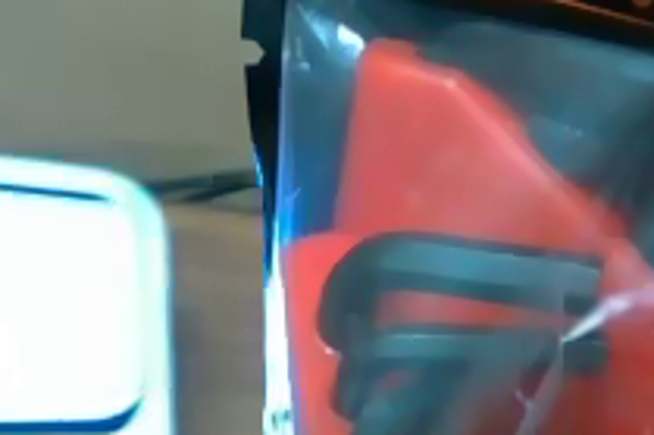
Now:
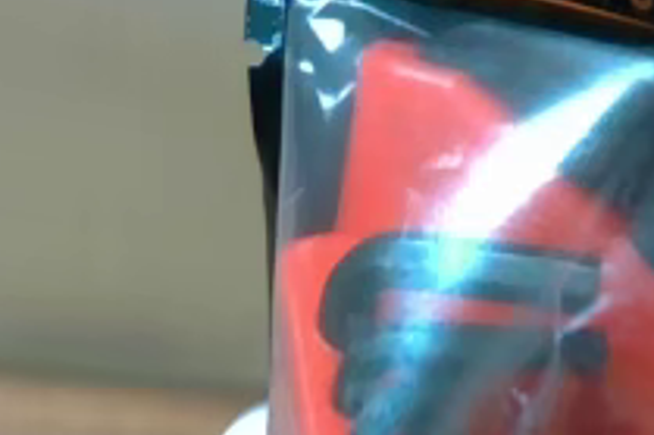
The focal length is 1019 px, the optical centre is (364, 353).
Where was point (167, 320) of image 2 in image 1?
out of view
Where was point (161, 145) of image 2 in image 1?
out of view
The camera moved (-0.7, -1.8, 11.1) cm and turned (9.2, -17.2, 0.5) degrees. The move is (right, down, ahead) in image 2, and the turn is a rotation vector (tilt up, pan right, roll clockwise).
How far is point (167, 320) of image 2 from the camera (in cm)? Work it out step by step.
Match in image 1: out of view, so can't triangulate
Depth by eye ~ 34.1 cm
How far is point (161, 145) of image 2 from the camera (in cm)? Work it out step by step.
Match in image 1: out of view, so can't triangulate
Depth by eye ~ 28.2 cm
